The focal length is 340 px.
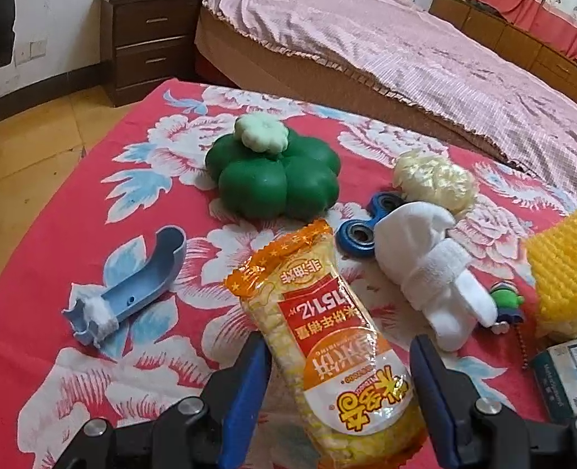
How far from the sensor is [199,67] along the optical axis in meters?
1.42

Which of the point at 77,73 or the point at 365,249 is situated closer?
the point at 365,249

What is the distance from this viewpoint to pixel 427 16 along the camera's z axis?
1.89 metres

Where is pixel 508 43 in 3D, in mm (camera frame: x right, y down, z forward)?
(1826, -1734, 2191)

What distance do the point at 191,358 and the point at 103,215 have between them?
4.53 inches

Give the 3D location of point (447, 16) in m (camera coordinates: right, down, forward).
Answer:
(1.399, -2.116, 2.515)

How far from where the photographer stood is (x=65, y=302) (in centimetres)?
15.5

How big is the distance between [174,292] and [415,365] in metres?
0.13

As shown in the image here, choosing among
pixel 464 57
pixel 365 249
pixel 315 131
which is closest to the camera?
pixel 365 249

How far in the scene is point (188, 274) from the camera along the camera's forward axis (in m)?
0.18

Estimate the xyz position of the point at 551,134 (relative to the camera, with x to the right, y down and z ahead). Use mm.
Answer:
(746, -309, 748)

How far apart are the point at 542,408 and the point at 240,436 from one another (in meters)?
0.19

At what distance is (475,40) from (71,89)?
312.3 centimetres

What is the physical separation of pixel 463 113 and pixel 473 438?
0.81 meters

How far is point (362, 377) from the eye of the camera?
9.8 cm

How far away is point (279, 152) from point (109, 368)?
16.5cm

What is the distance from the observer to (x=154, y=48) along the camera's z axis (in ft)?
4.20

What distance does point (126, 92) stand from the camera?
1339mm

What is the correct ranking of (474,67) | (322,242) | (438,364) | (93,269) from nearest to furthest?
(438,364), (322,242), (93,269), (474,67)

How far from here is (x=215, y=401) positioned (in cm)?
8.1

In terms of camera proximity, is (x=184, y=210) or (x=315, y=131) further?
(x=315, y=131)

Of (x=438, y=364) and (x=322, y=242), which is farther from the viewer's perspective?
(x=322, y=242)

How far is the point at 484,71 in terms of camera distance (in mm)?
1161
